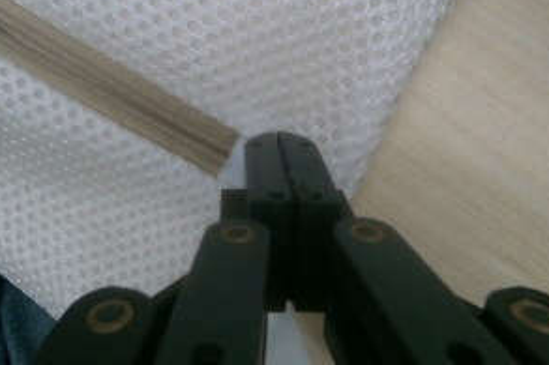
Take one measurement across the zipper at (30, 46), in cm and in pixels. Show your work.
Actual span ≈ 1.3 cm
Edge pixels: (20, 65), (45, 22)
Apparent span = √((45 − 20)² + (65 − 22)²) = 50 px
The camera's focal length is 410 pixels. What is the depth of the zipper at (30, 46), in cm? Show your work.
Distance = focal length × actual span ÷ apparent span = 410 × 1.3 ÷ 50 = 10.7 cm
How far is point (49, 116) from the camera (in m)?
0.103
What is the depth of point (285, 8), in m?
0.095
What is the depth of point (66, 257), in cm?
10.3
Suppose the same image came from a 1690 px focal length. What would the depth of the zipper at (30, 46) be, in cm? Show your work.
Distance = focal length × actual span ÷ apparent span = 1690 × 1.3 ÷ 50 = 43.9 cm
